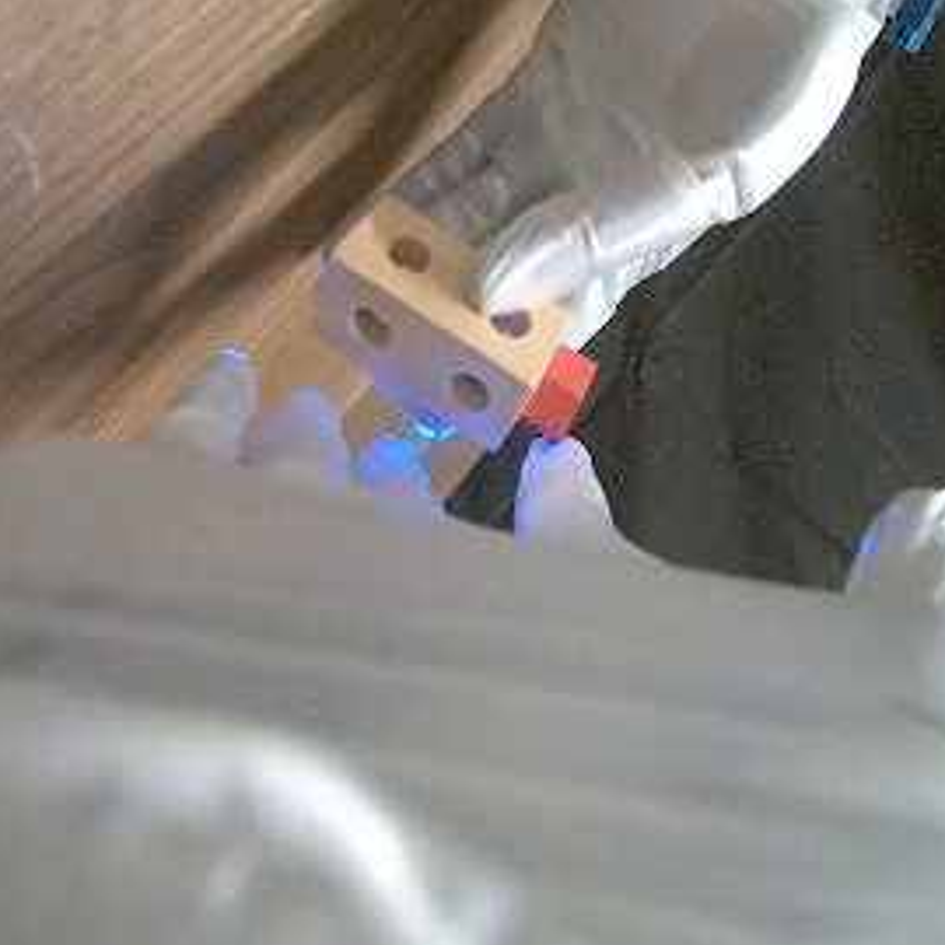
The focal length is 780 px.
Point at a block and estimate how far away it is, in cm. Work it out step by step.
Location: (460, 365)
Edges: (329, 257), (533, 393)
Span in pixels = √((533 − 329)² + (393 − 257)²) = 245 px
Physical span ≈ 6.0 cm
Distance from the camera = focal length × physical span ÷ span in pixels = 780 × 6.0 ÷ 245 = 19.1 cm
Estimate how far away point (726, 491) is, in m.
0.76
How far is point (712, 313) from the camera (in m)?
0.82
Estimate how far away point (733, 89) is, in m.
0.21
